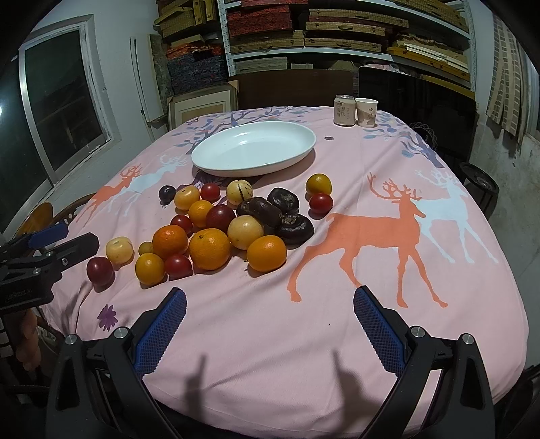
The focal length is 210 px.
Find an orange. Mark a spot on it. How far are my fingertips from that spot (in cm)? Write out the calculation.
Where the fingertips would meet: at (273, 287), depth ≈ 12.9 cm
Orange: at (209, 244), depth ≈ 20.3 cm
Forward = object depth - fingertip depth = 20.3 - 12.9 = 7.4 cm
Right of the fingertips ≈ -6.4 cm
Down from the fingertips ≈ -2.2 cm
Straight-line distance = √(forward² + right² + down²) = √(7.4² + (-6.4)² + (-2.2)²) = 10.0 cm
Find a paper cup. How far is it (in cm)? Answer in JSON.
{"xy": [366, 107], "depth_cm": 47.3}
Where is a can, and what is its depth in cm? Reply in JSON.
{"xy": [344, 102], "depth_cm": 47.8}
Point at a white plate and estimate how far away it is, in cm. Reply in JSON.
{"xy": [257, 148], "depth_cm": 42.7}
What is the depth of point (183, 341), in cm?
15.7
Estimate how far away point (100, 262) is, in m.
0.201
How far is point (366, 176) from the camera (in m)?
0.298
